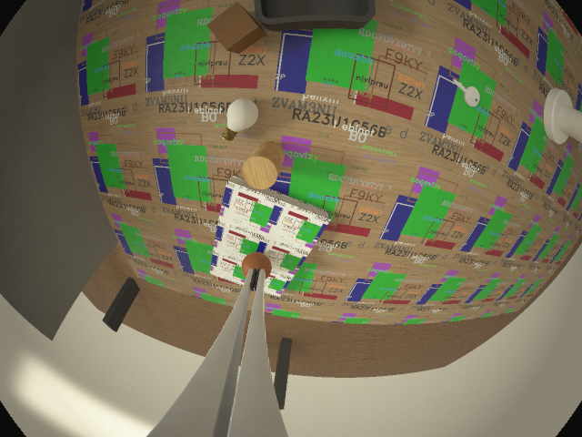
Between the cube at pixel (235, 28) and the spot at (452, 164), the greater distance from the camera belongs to the spot at (452, 164).
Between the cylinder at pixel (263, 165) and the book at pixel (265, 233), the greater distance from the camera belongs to the book.
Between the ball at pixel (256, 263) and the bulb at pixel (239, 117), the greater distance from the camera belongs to the ball.
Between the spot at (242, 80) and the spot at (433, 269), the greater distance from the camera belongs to the spot at (433, 269).
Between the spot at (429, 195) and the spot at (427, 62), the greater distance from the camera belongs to the spot at (429, 195).
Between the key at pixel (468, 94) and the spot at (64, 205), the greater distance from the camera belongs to the spot at (64, 205).
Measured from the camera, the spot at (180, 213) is 0.30 meters away.
